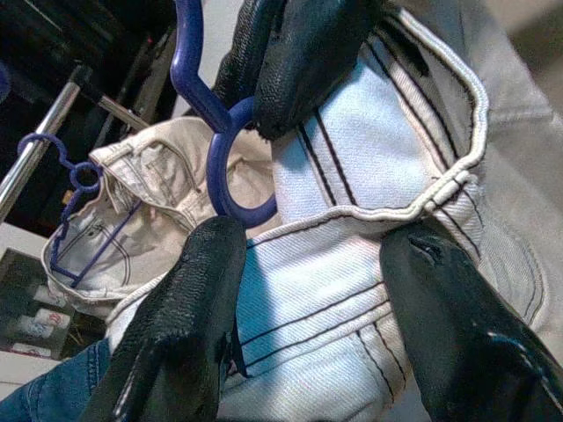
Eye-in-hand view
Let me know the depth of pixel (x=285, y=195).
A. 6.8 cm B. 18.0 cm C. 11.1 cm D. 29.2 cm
C.
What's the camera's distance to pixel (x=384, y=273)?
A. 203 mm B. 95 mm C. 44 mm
B.
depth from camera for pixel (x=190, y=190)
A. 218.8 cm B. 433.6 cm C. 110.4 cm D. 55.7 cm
D.
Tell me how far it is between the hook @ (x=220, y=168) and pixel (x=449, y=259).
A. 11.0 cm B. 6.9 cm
B.
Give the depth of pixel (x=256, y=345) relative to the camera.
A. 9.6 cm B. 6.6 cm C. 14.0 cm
A.
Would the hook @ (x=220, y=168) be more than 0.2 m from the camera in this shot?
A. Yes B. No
B.
